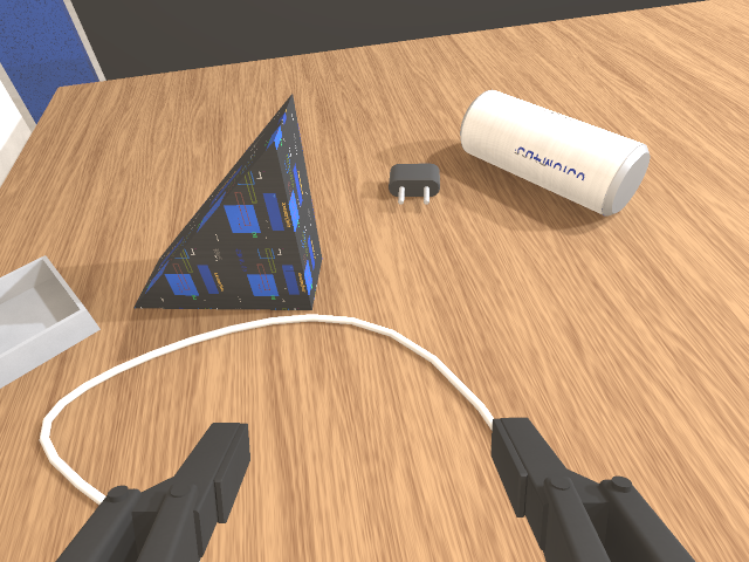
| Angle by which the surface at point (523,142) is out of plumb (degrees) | 30 deg |
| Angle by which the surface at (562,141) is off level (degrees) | 37 deg |
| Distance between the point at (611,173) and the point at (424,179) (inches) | 5.1 inches |
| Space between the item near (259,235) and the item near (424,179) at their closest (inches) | 2.9 inches |
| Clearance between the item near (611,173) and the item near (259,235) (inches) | 6.1 inches |
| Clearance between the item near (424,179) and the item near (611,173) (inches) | 1.3 inches |
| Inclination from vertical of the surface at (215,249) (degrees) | 0 deg |
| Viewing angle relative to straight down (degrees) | 44 deg |
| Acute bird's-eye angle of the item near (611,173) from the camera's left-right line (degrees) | 47 deg |
